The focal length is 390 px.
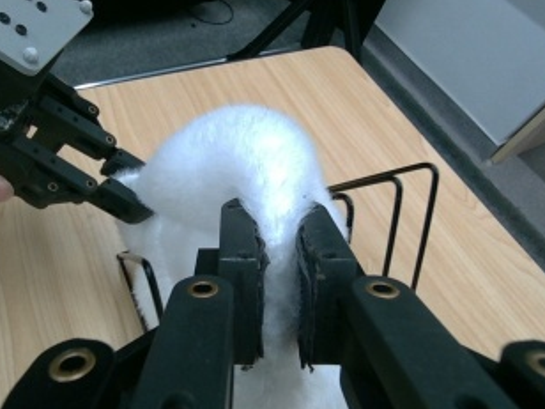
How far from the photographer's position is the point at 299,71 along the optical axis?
51.4 centimetres

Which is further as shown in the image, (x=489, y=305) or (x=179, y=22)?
(x=179, y=22)

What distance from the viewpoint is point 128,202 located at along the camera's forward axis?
22.5 cm

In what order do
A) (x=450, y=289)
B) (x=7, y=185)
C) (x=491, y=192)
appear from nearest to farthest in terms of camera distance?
(x=7, y=185) → (x=450, y=289) → (x=491, y=192)

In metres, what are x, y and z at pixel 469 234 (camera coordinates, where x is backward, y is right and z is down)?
(-0.427, 0.208, 0.032)

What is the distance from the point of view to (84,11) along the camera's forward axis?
172 millimetres

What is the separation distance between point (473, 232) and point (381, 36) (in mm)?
1423

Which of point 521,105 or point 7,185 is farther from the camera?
point 521,105

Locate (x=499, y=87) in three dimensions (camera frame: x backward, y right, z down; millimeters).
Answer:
(-1323, 741, -383)

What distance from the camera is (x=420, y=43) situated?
150.4 cm

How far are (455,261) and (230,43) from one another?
1425 millimetres

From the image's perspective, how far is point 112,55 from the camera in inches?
54.84

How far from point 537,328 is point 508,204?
1102 millimetres

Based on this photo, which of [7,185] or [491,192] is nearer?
[7,185]

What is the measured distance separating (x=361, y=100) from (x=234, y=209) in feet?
1.444

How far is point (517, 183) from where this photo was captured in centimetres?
140.3

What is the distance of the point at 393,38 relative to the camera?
62.72 inches

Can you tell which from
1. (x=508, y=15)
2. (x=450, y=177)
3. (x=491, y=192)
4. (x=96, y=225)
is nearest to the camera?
(x=96, y=225)

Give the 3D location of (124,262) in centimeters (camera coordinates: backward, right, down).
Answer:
(-32.0, -12.7, 5.0)

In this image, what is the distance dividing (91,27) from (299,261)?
66.71 inches

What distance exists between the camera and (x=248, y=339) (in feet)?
0.268

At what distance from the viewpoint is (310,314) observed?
0.268ft

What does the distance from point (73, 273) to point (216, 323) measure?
0.293m
